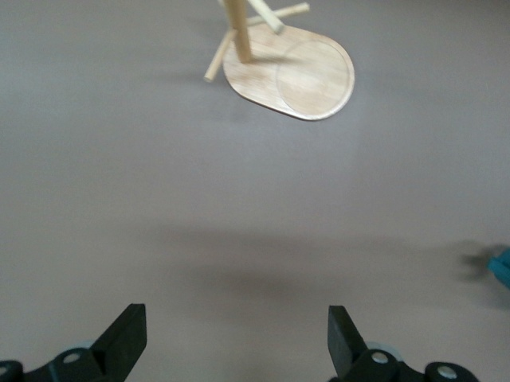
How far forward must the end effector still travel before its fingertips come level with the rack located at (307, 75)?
The approach-axis offset between the TCP and the rack located at (307, 75) is 36.3 centimetres.
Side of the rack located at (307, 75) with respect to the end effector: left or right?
In the photo, the rack located at (307, 75) is found to the right of the gripper.
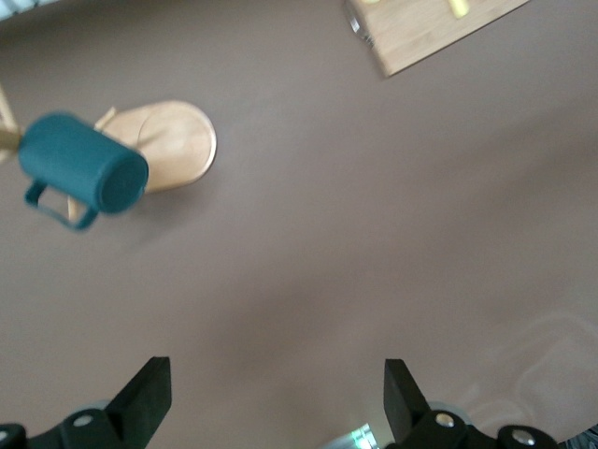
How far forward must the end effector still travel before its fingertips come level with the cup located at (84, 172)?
The approach-axis offset between the TCP and the cup located at (84, 172) is 21.2 centimetres.
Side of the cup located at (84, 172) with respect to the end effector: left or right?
In the photo, the cup located at (84, 172) is found to the left of the gripper.
